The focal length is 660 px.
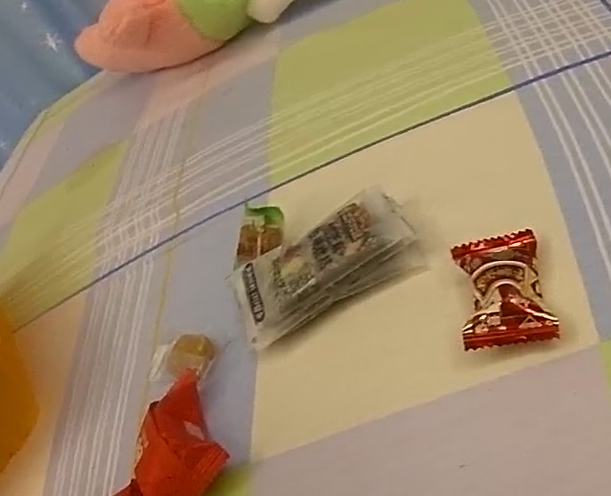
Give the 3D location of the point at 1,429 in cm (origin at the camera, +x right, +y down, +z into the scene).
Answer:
(-18.4, 9.4, 35.6)

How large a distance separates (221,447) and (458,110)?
0.692ft

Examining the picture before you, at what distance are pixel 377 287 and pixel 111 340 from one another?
0.577 ft

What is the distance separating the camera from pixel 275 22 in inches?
22.67

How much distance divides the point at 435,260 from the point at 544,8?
206mm

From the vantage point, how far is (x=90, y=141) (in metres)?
0.634

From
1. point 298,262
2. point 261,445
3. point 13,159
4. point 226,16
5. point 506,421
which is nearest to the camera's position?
point 506,421

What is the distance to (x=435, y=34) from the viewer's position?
419 millimetres

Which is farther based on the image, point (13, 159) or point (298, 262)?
point (13, 159)

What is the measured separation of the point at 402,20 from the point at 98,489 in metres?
0.357

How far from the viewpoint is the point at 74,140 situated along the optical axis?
26.23 inches

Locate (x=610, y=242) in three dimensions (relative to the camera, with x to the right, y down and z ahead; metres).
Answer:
(0.117, -0.005, 0.242)

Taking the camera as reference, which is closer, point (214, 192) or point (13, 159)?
point (214, 192)

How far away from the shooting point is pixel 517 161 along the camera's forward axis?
0.300m

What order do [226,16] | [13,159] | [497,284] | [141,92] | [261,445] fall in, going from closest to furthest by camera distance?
[497,284], [261,445], [226,16], [141,92], [13,159]

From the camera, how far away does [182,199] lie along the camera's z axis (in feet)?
1.445

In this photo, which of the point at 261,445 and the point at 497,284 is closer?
the point at 497,284

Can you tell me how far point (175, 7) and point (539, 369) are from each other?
442mm

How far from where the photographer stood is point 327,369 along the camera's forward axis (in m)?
0.275

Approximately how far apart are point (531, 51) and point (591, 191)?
127 millimetres

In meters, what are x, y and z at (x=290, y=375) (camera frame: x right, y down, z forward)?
(-0.007, 0.054, 0.285)

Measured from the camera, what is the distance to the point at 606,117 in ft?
0.954

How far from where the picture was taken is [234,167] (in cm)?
42.8
